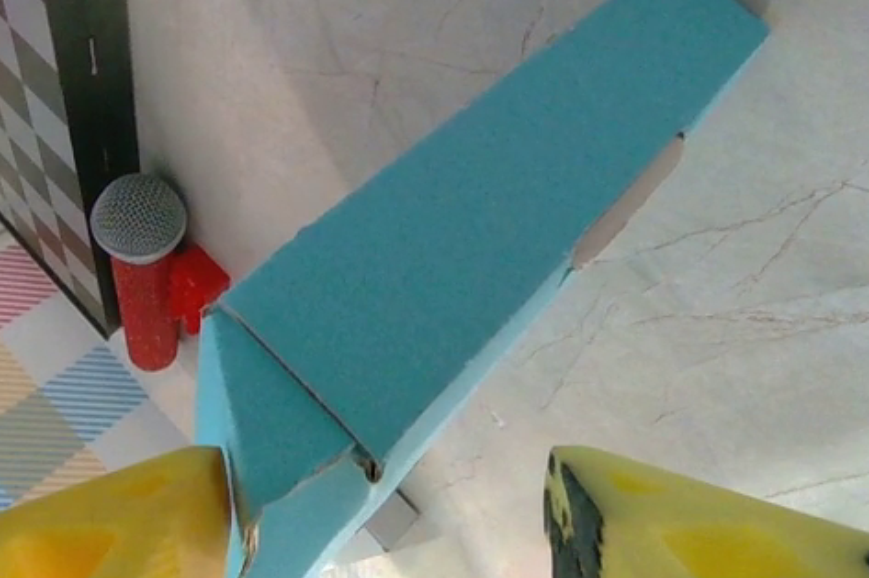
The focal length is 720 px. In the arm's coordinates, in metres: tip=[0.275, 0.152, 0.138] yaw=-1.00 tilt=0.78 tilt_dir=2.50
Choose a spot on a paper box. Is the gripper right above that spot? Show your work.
Paper box: at (338, 356)
Where the gripper would land: (407, 461)
Error right in the image ≈ -0.015 m
Error up in the image ≈ 0.008 m
Image right, in the arm's axes = (cos(yaw), sin(yaw)) = (cos(-1.00), sin(-1.00)) = (0.540, -0.841)
Image up, in the arm's axes = (-sin(yaw), cos(yaw)) = (0.841, 0.540)
Move = error right · image right + error up · image up = -0.015 · (0.540, -0.841) + 0.008 · (0.841, 0.540) = (-0.001, 0.017) m
Goal = tip + move = (0.275, 0.152) + (-0.001, 0.017) = (0.274, 0.169) m
Length of the move = √((-0.001)² + 0.017²) = 0.017 m
Lined up (within 0.02 m)? 0.017 < 0.02, so yes
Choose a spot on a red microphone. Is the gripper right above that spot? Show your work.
Red microphone: at (138, 213)
Where the gripper would land: (407, 461)
Error right in the image ≈ -0.270 m
Error up in the image ≈ -0.169 m (measured in the arm's xy plane; from this camera angle, the point appears above the landing spot)
Image right, in the arm's axes = (cos(yaw), sin(yaw)) = (cos(-1.00), sin(-1.00)) = (0.540, -0.841)
Image up, in the arm's axes = (-sin(yaw), cos(yaw)) = (0.841, 0.540)
Move = error right · image right + error up · image up = -0.270 · (0.540, -0.841) + (-0.169) · (0.841, 0.540) = (-0.288, 0.136) m
Goal = tip + move = (0.275, 0.152) + (-0.288, 0.136) = (-0.013, 0.288) m
Length of the move = √((-0.288)² + 0.136²) = 0.318 m
Lined up (within 0.02 m)? 0.318 ≥ 0.02, so no
